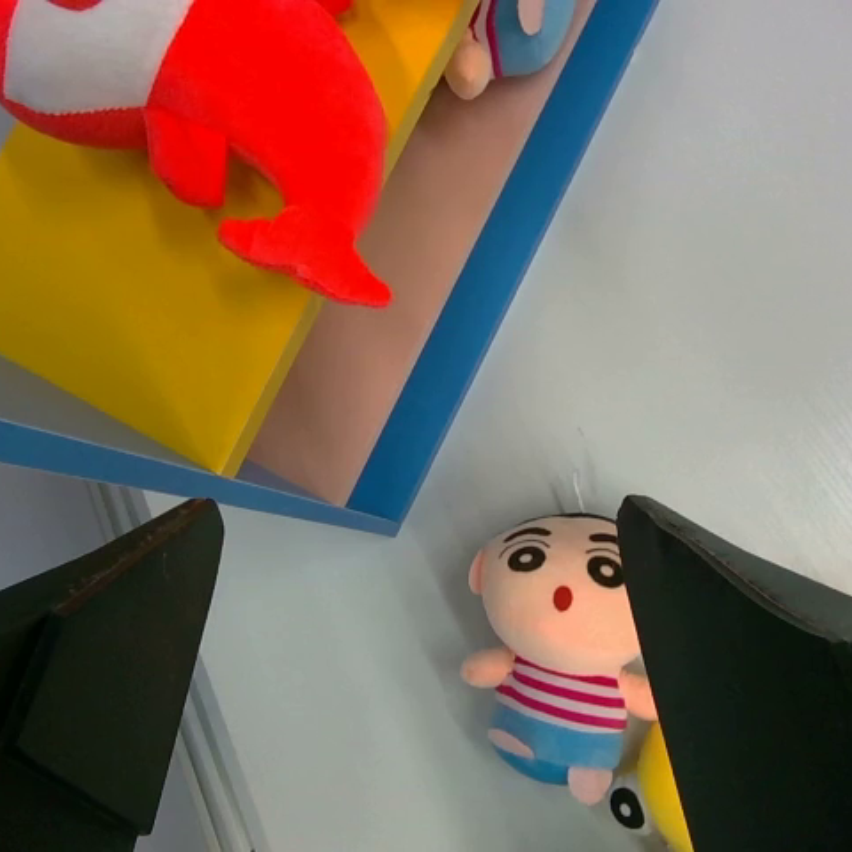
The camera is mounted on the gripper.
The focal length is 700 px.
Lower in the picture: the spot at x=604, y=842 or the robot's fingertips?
In the picture, the spot at x=604, y=842 appears lower than the robot's fingertips.
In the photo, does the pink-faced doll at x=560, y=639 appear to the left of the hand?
no
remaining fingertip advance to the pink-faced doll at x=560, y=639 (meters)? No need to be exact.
Approx. 0.09 m.
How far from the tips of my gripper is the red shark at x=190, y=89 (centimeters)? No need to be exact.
About 20 cm straight-line.
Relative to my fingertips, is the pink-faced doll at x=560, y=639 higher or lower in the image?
In the image, the pink-faced doll at x=560, y=639 appears lower than the fingertips.
